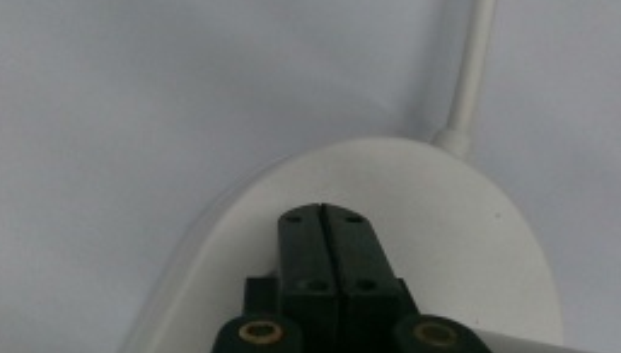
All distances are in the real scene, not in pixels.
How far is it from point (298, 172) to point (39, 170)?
0.198 feet

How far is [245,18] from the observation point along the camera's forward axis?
14.2 centimetres

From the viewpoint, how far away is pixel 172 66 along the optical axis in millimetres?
133

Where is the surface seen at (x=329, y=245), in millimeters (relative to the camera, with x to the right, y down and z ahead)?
(3, 11, 85)

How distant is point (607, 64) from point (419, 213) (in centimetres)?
11.4

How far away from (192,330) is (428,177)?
0.206 feet

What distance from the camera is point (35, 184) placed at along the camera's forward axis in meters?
0.12

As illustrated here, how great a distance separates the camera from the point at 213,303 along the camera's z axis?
0.10 m

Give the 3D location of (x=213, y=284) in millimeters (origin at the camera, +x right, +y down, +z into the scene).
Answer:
(-19, 21, 101)

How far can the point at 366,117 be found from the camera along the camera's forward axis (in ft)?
0.50

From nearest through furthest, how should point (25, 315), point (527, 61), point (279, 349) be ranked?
point (279, 349) < point (25, 315) < point (527, 61)

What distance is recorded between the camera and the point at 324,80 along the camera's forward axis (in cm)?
14.9

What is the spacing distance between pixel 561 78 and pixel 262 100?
105 mm

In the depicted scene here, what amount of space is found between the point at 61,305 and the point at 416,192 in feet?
0.28

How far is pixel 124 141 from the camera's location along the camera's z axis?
126mm

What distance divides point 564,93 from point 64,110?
155 mm

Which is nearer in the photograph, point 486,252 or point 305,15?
point 486,252

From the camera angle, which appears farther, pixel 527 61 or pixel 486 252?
pixel 527 61

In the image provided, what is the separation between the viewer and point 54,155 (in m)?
0.12

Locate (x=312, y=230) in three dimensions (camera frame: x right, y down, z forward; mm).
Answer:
(0, 9, 86)

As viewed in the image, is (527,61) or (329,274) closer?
(329,274)

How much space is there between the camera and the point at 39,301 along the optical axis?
0.11 meters

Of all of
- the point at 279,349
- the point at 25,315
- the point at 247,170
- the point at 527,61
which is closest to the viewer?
the point at 279,349
